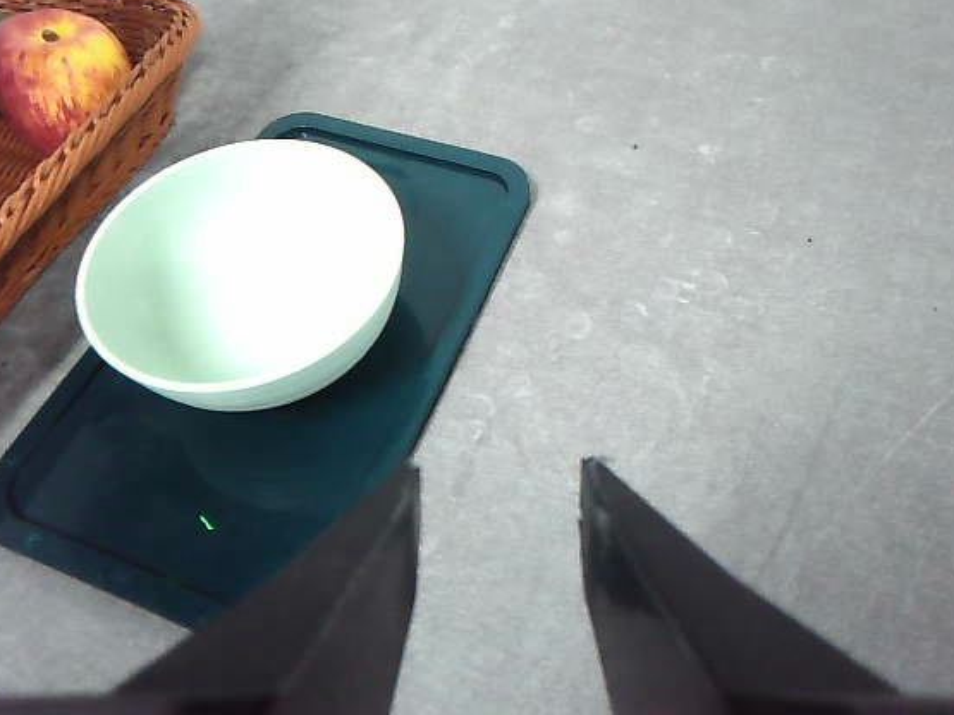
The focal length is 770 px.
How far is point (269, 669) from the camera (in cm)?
7.0
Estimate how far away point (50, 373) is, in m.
0.37
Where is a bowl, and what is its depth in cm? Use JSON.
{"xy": [236, 286], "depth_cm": 37.1}
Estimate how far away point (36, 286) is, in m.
0.40
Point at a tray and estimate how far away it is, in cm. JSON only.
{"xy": [171, 504], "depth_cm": 32.4}
